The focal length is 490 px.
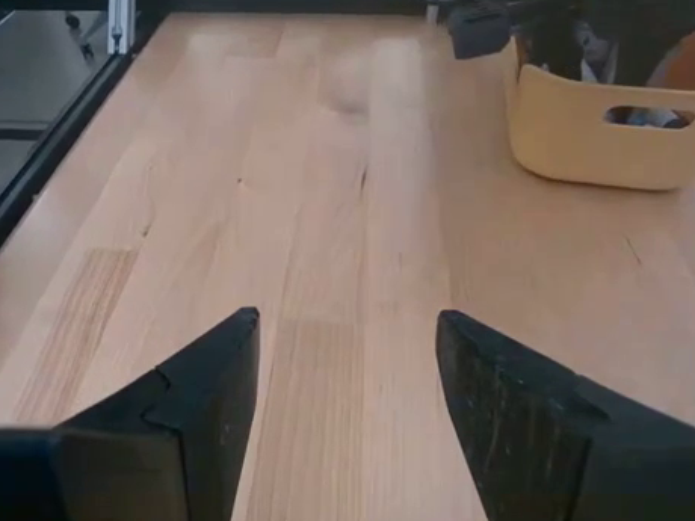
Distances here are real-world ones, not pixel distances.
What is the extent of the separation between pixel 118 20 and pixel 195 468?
0.521 m

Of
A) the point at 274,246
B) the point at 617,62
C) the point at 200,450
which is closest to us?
the point at 200,450

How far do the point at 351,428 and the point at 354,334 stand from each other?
51mm

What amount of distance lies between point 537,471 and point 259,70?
0.445m

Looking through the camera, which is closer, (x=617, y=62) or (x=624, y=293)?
(x=624, y=293)

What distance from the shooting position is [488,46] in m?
0.308

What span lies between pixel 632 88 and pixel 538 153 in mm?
64

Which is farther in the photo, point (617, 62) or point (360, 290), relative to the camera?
point (617, 62)

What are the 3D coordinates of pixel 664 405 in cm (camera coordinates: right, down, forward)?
(14.6, 6.7, 24.0)

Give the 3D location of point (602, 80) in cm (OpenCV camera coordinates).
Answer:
(16.6, -11.8, 33.5)

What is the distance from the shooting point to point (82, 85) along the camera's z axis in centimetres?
42.2

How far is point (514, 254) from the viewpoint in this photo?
30.2 cm

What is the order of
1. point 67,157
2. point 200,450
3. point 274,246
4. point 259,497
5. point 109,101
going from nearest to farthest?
point 200,450 → point 259,497 → point 274,246 → point 67,157 → point 109,101

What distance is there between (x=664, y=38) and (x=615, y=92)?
55mm

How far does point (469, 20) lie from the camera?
304 mm

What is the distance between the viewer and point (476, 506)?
20.5 cm

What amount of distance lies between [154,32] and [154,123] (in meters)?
0.181

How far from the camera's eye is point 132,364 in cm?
24.0

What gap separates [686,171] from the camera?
328 mm

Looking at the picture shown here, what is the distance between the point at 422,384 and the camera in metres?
0.242

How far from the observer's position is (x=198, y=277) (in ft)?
0.922

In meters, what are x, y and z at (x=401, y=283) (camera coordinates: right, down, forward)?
(0.030, 0.013, 0.284)

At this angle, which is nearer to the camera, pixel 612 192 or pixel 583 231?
pixel 583 231
